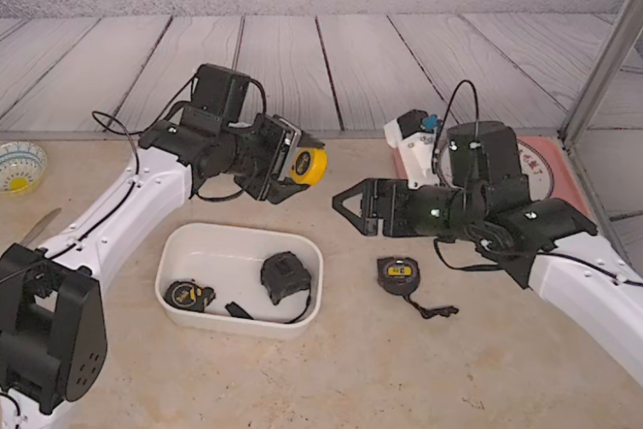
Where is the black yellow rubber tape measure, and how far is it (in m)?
(188, 294), 0.976 m
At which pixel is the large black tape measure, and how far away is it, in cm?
(281, 275), 99.4 cm
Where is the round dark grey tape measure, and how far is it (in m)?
(399, 276), 0.993 m
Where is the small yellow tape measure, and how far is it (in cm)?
(309, 166), 86.3 cm
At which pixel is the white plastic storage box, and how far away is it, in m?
(228, 259), 1.055 m
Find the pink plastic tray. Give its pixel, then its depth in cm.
(563, 188), 114.2 cm
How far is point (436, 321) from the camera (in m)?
0.978
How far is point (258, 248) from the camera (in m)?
1.015
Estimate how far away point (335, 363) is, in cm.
94.1
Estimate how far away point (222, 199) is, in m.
0.814
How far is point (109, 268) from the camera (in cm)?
57.9
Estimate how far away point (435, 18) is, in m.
1.095
